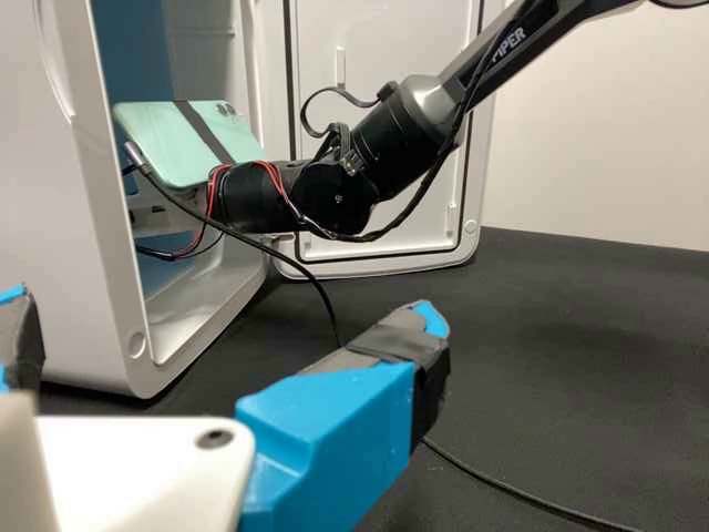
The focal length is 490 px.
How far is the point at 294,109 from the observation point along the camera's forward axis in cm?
51.7

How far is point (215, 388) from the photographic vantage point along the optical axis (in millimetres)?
401

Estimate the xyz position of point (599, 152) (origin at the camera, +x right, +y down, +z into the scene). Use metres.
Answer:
(0.335, -0.156, 0.678)

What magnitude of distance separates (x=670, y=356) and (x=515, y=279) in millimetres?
185

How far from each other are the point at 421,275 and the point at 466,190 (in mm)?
117

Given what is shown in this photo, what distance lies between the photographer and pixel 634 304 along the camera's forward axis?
1.758ft

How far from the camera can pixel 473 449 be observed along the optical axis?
337 millimetres

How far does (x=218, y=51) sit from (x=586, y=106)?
1.562 ft

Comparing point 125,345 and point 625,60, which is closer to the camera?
point 125,345

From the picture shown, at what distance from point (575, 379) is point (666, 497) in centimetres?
11.8

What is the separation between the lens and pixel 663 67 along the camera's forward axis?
0.62 metres

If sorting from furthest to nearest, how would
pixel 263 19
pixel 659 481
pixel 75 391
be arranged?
1. pixel 263 19
2. pixel 75 391
3. pixel 659 481

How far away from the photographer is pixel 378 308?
528 millimetres

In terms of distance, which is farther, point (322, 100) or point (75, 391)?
point (322, 100)

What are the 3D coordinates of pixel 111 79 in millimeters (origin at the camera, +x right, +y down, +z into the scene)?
(-207, -163, 433)

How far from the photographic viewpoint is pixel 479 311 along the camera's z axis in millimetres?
519

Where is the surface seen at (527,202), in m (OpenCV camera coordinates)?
(0.258, -0.096, 0.731)

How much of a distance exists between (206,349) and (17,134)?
0.751ft

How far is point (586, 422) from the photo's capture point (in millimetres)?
362

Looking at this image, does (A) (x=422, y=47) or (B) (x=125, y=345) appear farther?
(A) (x=422, y=47)

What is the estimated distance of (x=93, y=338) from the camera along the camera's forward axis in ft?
1.12

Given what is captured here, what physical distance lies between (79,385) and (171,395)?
2.54 inches

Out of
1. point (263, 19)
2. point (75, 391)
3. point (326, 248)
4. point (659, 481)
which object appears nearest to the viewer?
point (659, 481)
